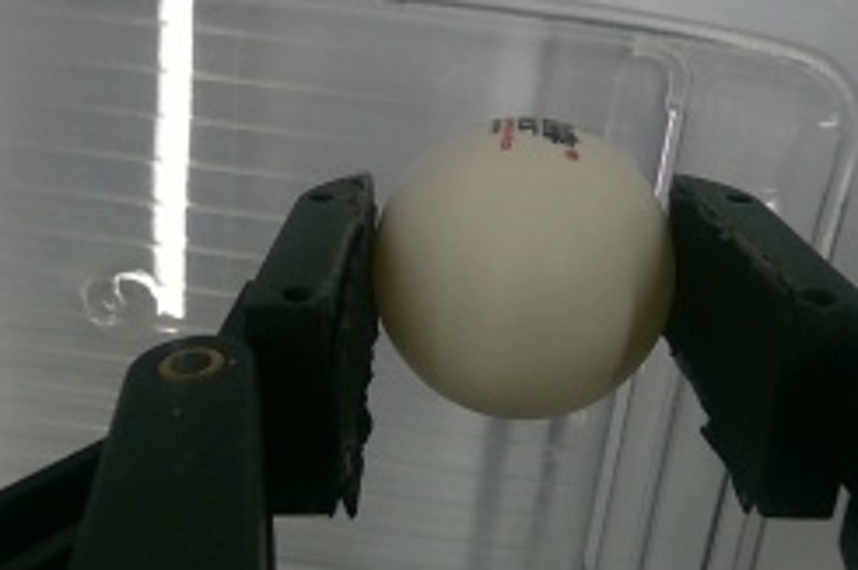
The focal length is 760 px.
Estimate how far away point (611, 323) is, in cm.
7.7
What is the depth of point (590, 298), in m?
0.076
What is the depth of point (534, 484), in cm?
20.4
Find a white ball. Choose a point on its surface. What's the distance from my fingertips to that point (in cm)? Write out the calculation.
Where the fingertips would meet: at (520, 239), depth ≈ 11.4 cm
White ball: at (523, 243), depth ≈ 7.5 cm
Ahead = object depth − fingertip depth = 7.5 − 11.4 = -3.9 cm
Right of the fingertips ≈ -0.3 cm
Down from the fingertips ≈ -0.2 cm
Distance = √(ahead² + right² + down²) = √((-3.9)² + (-0.3)² + (-0.2)²) = 3.9 cm
